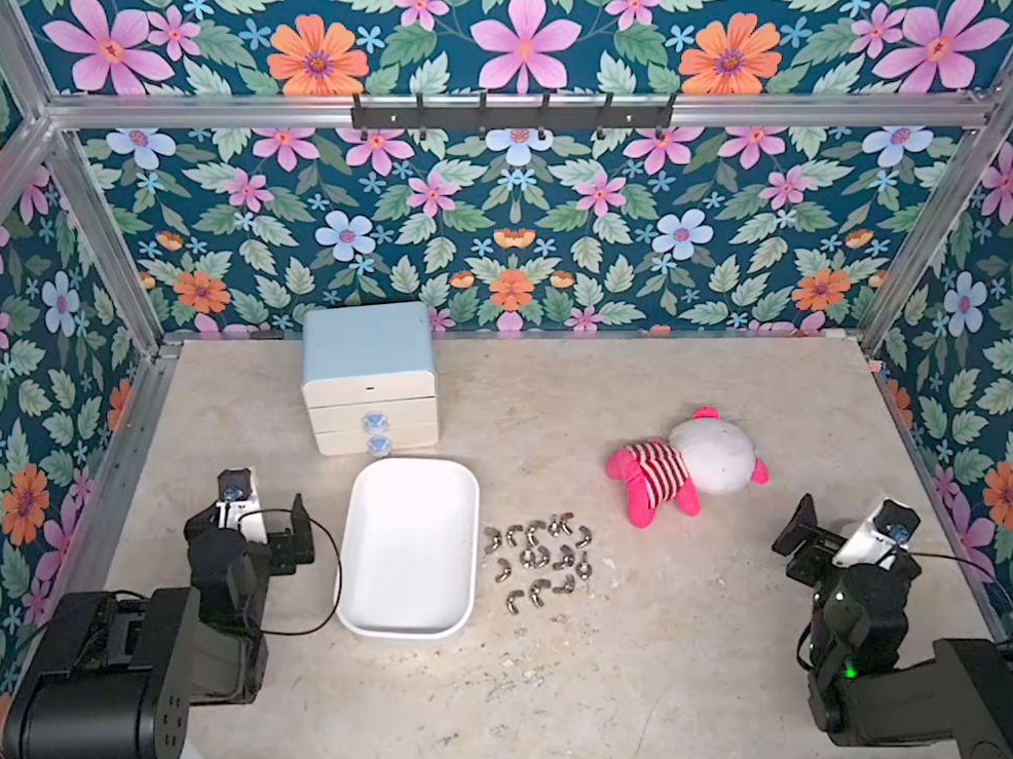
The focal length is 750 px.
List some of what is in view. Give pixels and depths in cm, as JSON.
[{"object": "black hook rail", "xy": [420, 116], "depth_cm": 95.5}, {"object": "pale blue drawer box", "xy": [369, 379], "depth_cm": 99.1}]
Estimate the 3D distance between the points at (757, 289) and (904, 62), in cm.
37.6
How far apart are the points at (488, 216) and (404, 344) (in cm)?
24.2
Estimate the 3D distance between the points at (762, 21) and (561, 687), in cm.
81.2
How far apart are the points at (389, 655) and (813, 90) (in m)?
0.875
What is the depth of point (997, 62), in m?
0.918
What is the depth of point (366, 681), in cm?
87.8
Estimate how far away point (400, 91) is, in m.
0.944
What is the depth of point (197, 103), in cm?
95.3
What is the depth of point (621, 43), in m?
0.898
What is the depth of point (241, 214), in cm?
109.1
